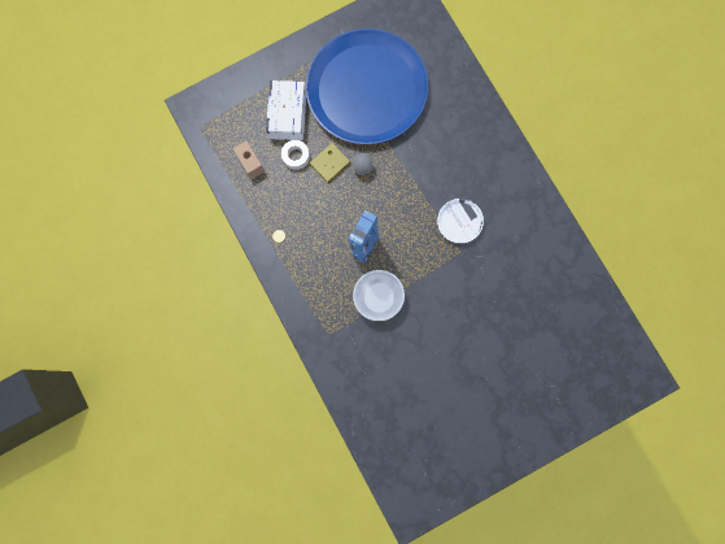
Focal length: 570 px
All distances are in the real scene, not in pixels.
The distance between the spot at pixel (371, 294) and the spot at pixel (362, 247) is 13.6cm.
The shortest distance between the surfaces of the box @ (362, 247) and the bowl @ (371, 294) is 2.6cm.
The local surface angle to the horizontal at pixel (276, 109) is 0 deg.
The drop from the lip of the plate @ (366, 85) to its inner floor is 1.6cm.
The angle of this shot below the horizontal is 78 deg.
